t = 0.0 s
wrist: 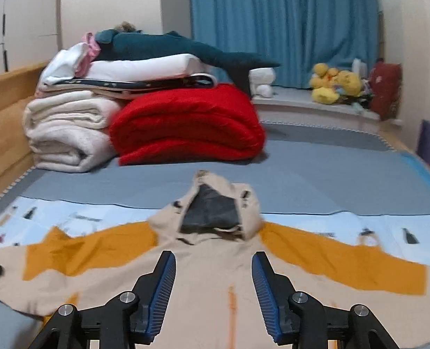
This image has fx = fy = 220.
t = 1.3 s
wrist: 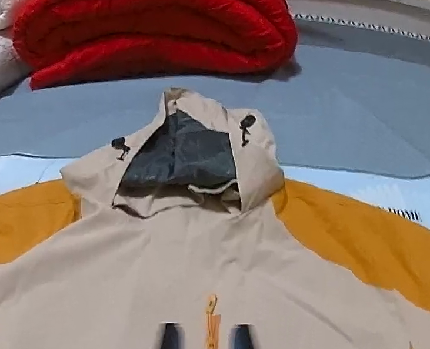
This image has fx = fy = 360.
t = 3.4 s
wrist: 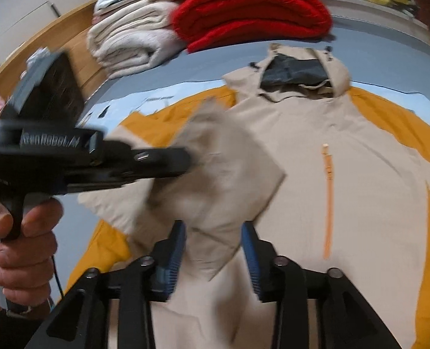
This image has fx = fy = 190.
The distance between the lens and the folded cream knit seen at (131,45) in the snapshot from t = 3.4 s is sixty-three centimetres.
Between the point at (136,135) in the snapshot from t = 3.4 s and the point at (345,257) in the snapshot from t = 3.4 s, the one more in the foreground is the point at (345,257) in the snapshot from t = 3.4 s.
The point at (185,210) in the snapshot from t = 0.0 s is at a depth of forty-nine centimetres.
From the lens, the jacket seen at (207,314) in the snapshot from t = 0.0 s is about thirty centimetres away.
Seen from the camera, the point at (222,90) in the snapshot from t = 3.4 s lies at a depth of thirty-nine centimetres.
